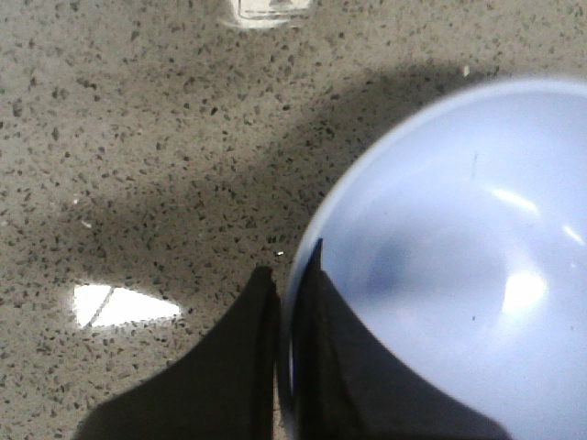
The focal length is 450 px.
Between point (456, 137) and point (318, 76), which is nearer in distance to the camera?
point (456, 137)

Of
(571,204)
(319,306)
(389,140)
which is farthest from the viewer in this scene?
(571,204)

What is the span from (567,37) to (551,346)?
0.117 meters

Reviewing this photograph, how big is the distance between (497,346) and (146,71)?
0.158 metres

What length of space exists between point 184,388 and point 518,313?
0.461 feet

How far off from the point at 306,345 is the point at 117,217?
0.290 feet

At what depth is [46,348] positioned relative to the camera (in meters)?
0.154

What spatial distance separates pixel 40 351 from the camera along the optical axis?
15.4 centimetres

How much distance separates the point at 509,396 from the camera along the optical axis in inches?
6.39

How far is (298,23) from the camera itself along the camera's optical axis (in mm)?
160

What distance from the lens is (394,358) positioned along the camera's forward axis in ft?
0.263

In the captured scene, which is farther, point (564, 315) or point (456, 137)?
point (564, 315)

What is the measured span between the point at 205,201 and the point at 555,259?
0.415 ft

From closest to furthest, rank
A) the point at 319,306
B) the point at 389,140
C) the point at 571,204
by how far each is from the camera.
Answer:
the point at 319,306 < the point at 389,140 < the point at 571,204

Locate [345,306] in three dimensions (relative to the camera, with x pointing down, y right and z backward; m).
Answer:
(0.024, 0.011, -0.100)

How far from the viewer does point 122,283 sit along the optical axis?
6.15 inches

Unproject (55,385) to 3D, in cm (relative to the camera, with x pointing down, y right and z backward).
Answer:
(6.3, -8.1, -15.5)

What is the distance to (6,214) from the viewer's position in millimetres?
150

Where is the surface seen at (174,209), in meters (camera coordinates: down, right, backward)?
(0.003, -0.042, -0.158)

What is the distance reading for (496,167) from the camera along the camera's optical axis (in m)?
0.150

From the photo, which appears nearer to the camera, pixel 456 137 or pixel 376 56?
pixel 456 137

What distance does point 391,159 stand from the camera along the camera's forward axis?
13.9 cm
